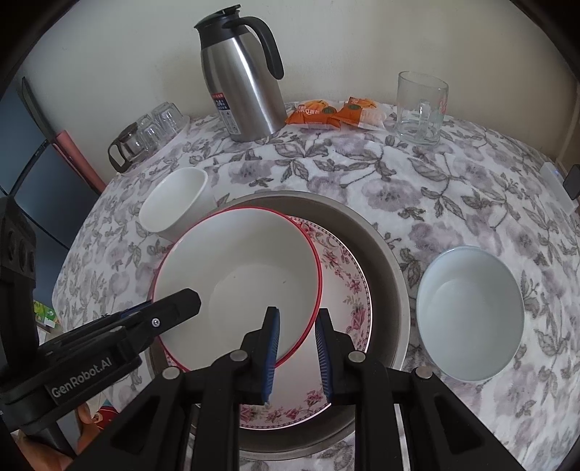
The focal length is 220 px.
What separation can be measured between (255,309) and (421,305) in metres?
0.132

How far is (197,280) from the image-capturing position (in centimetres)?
16.6

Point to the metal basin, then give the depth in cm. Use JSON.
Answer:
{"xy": [384, 260], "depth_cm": 15.9}

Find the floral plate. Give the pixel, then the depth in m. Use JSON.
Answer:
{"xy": [348, 290], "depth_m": 0.172}

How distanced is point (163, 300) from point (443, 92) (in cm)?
40.3

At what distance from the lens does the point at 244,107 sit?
0.326m

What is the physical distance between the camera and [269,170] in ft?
1.051

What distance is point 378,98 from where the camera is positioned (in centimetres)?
39.8

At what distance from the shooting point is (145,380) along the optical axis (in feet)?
0.678

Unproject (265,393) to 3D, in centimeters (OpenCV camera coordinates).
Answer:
(-1.0, 4.8, 6.7)

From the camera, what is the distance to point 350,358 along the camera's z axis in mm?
77

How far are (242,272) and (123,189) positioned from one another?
539 mm

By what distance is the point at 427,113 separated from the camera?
0.228 meters

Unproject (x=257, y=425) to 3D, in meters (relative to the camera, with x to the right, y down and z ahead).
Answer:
(-0.026, 0.120, 0.122)

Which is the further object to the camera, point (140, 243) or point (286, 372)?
point (140, 243)

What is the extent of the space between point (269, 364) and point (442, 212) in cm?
26.4

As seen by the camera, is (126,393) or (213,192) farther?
(213,192)

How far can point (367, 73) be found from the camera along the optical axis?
13.79 inches

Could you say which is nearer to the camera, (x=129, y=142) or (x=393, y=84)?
(x=393, y=84)
